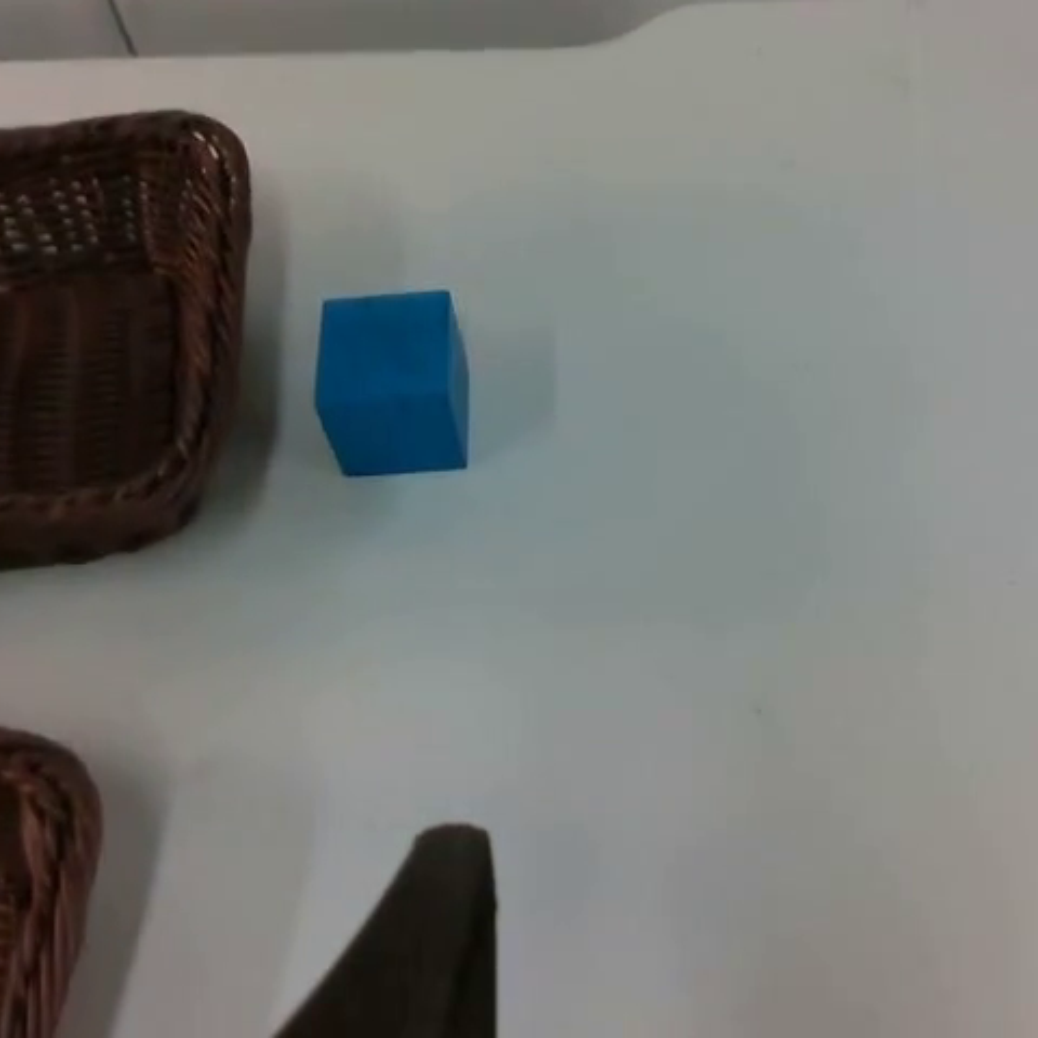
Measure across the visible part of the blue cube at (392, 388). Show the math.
Real span ≈ 6.7 cm
Endpoints: (392, 295), (392, 472)
Span in the image = 472 - 295 = 177 px
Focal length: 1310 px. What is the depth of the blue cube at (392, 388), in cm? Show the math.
Depth = focal length * real span / span in the image = 1310 * 6.7 / 177 = 49.6 cm
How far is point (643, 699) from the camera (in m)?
0.457
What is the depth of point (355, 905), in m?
0.429
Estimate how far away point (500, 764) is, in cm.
44.9
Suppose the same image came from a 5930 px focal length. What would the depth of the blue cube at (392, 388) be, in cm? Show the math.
Depth = focal length * real span / span in the image = 5930 * 6.7 / 177 = 224.5 cm
